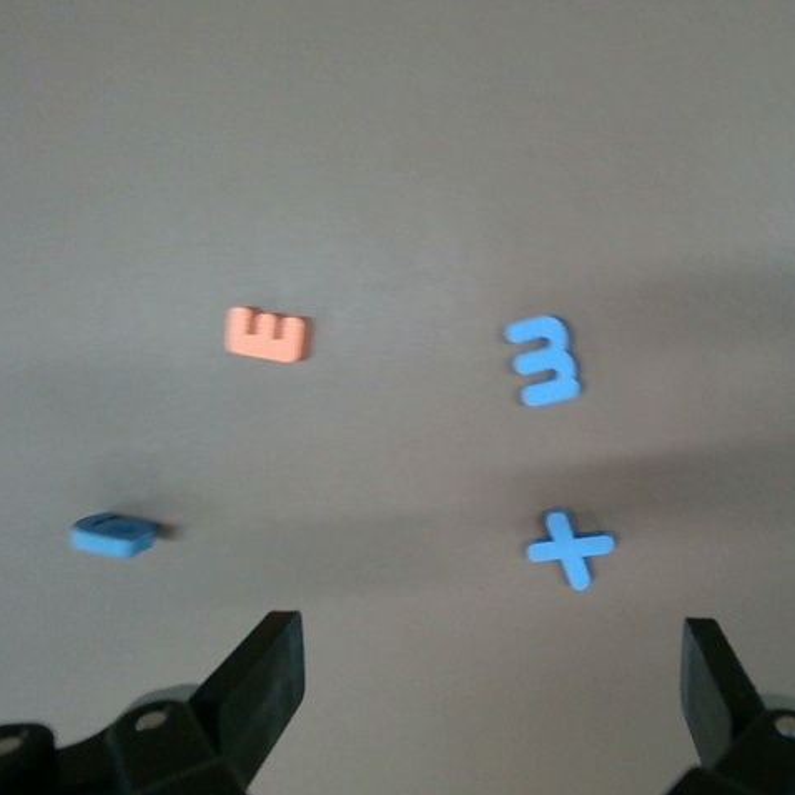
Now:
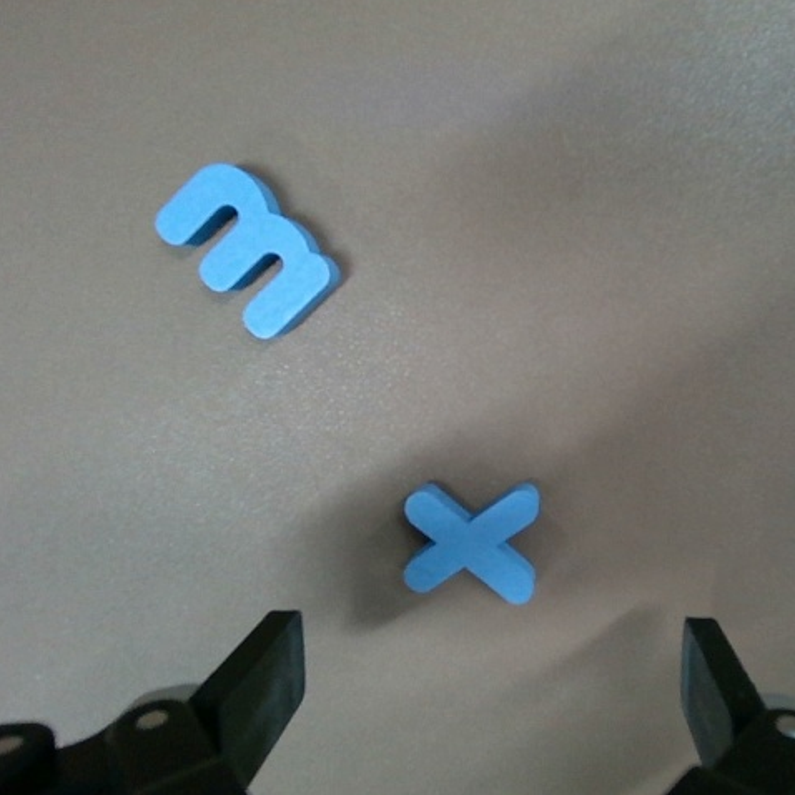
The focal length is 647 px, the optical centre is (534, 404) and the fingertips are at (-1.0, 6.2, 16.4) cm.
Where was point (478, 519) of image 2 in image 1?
[578, 538]
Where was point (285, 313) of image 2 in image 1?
[544, 399]
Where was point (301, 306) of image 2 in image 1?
[552, 400]
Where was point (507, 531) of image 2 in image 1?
[590, 552]
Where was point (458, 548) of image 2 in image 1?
[562, 548]
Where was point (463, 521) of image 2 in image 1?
[572, 537]
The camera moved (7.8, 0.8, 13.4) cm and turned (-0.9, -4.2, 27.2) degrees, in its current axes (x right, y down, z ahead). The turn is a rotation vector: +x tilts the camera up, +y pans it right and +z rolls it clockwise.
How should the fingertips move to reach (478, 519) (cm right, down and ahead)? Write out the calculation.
Same point in image 1: (578, 538)
Lens distortion: small
Without the rotation = (578, 538) rotated by (0.9, 4.2, -27.2) degrees = (679, 483)
Parallax in x = 679 - 478 = 201 px
Pixels from centre = 679 - 534 = 145 px
Depth = (focal length * move right - pixels from centre * move ahead) / parallax = (647 * 7.8 - 145 * 13.4) / 201 = (5046.6 - 1943) / 201 = 3103.6 / 201 = 15.4 cm
Right of the camera = (x - centre x) * depth / focal length = (478 - 534) * 15.4 / 647 = -1.3 cm
Down from the camera = (y - centre y) * depth / focal length = (519 - 404) * 15.4 / 647 = 2.7 cm
Offset = (right, down, depth) - fingertips = (-1.3, 2.7, 15.4) - (-1.0, 6.2, 16.4) = (-0.3, -3.5, -1.0) cm
Between the fingers? no
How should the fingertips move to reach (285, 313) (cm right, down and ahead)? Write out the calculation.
Same point in image 1: (544, 399)
Lens distortion: small
Without the rotation = (544, 399) rotated by (0.9, 4.2, -27.2) degrees = (584, 374)
Parallax in x = 584 - 285 = 299 px
Pixels from centre = 584 - 534 = 50 px
Depth = (focal length * move right - pixels from centre * move ahead) / parallax = (647 * 7.8 - 50 * 13.4) / 299 = (5046.6 - 670) / 299 = 4376.6 / 299 = 14.6 cm
Right of the camera = (x - centre x) * depth / focal length = (285 - 534) * 14.6 / 647 = -5.6 cm
Down from the camera = (y - centre y) * depth / focal length = (313 - 404) * 14.6 / 647 = -2.1 cm
Offset = (right, down, depth) - fingertips = (-5.6, -2.1, 14.6) - (-1.0, 6.2, 16.4) = (-4.6, -8.3, -1.8) cm
Between the fingers? no
